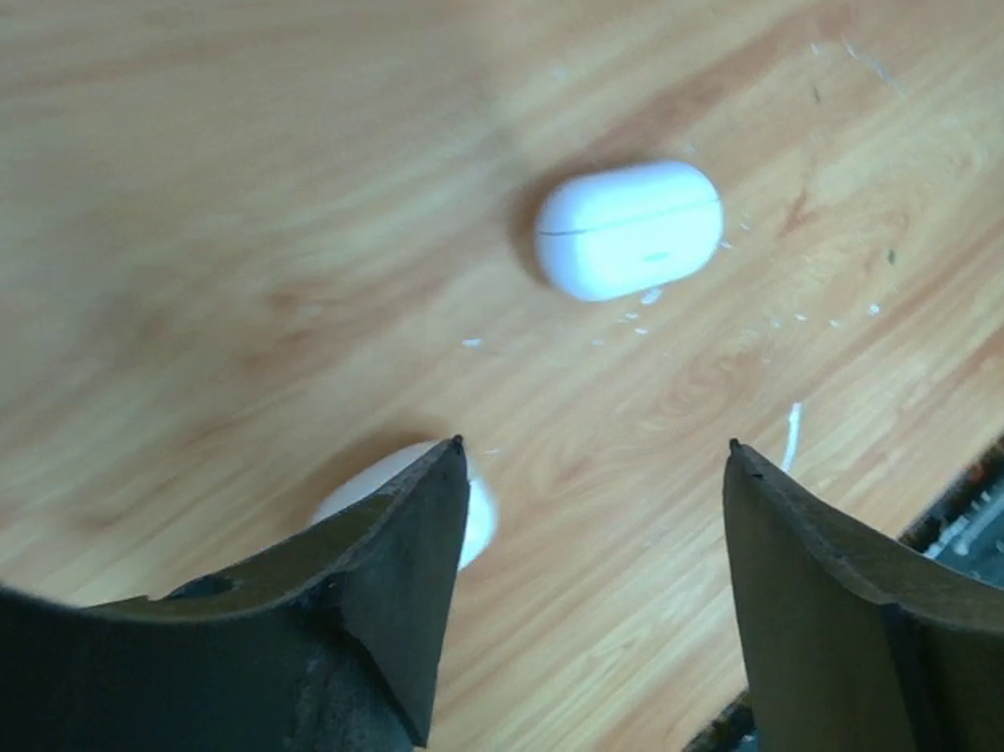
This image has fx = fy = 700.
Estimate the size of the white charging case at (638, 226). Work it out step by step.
Actual size: about 6.5 cm
Opposite edges: (537, 252), (720, 206)
Size in the image = sqrt((720 - 537)^2 + (252 - 206)^2) = 189 px
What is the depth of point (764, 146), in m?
0.268
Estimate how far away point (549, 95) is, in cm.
22.1
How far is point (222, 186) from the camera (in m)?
0.183
